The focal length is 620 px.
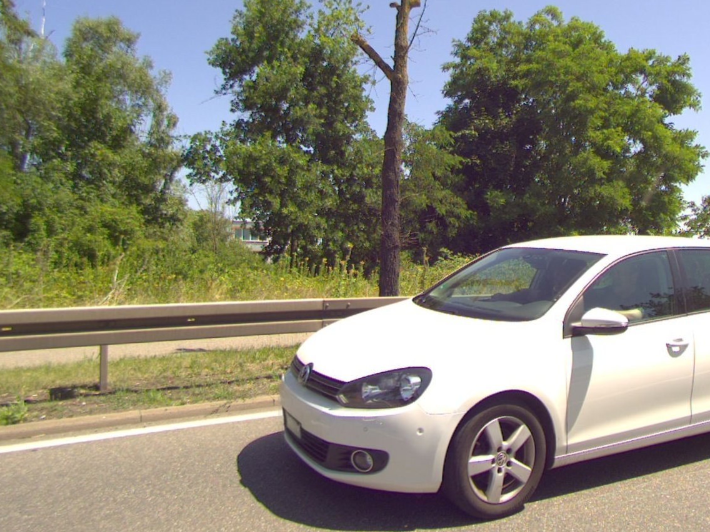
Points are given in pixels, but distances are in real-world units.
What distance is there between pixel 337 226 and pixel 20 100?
40.3 ft

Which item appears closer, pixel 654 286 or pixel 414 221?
pixel 654 286

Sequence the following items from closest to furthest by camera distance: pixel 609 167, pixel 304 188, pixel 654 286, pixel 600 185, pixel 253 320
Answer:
pixel 654 286, pixel 253 320, pixel 304 188, pixel 600 185, pixel 609 167

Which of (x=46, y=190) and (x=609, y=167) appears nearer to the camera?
(x=46, y=190)

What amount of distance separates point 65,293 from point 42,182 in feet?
33.5

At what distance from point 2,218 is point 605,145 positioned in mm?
20100

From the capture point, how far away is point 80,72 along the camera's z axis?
21.9m

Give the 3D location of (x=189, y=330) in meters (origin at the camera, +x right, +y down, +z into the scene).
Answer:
(-1.39, 0.52, 5.48)

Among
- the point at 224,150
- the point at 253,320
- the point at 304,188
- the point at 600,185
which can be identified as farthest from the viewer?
the point at 600,185

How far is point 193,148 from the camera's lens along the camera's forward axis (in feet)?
61.0

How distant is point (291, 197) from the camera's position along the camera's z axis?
61.3ft

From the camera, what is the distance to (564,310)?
12.7 feet

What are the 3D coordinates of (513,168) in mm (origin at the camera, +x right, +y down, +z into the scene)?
(6342, -3740, 23852)

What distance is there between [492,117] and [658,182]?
7.13 meters

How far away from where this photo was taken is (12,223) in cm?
2010

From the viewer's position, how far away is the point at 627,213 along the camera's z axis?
2423cm

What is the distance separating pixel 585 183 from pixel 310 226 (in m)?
10.0

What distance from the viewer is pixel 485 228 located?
2444 centimetres

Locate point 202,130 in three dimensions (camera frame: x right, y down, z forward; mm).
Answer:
(-4521, -3943, 19030)

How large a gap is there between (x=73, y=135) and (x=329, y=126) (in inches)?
336

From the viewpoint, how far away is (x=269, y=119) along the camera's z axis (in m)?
20.4

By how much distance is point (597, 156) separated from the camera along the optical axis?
66.3ft

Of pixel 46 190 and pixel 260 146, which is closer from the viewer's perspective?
pixel 260 146
